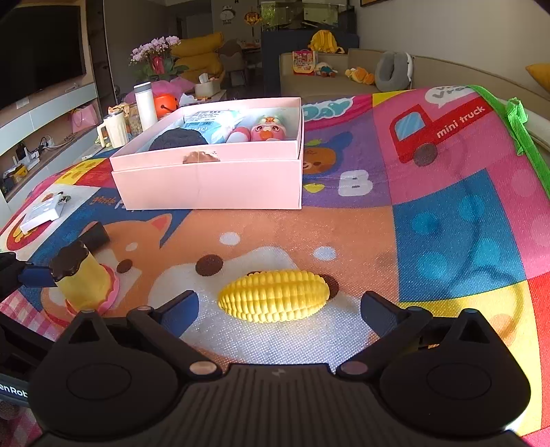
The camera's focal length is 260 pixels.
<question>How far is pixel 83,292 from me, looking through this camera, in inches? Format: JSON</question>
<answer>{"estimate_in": 5.2}</answer>
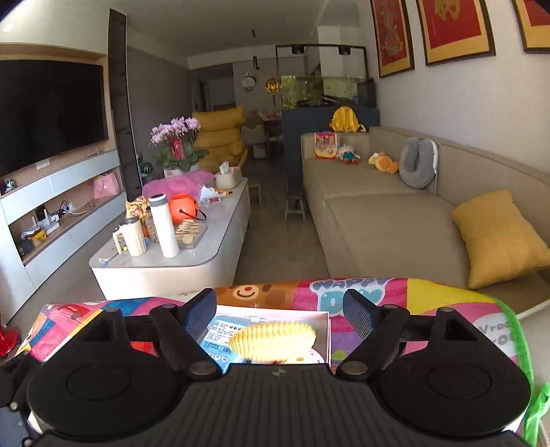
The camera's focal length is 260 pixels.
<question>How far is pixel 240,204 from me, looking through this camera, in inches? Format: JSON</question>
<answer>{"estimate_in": 56.5}</answer>
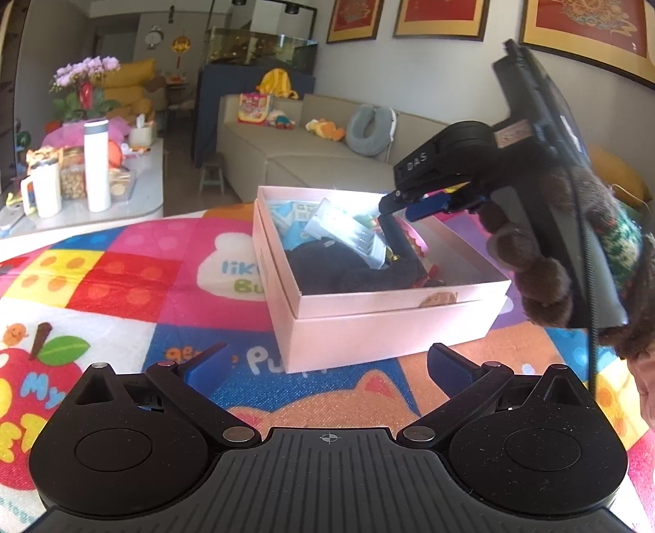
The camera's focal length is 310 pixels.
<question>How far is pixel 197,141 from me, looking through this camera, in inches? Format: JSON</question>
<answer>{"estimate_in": 86.3}</answer>
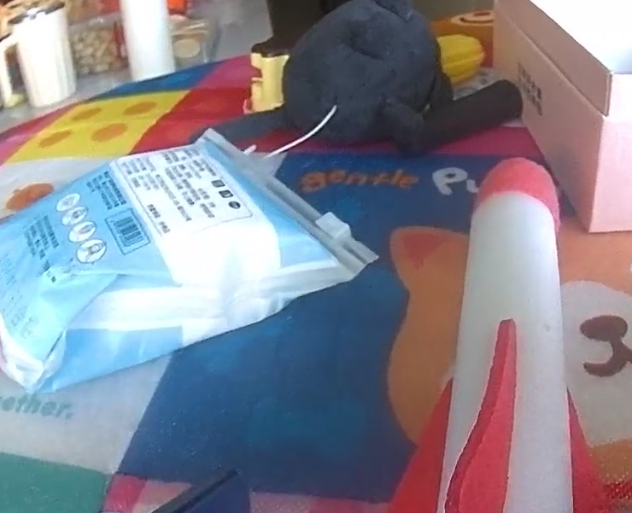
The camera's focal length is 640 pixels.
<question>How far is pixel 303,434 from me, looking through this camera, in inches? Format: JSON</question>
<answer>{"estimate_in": 6.9}</answer>
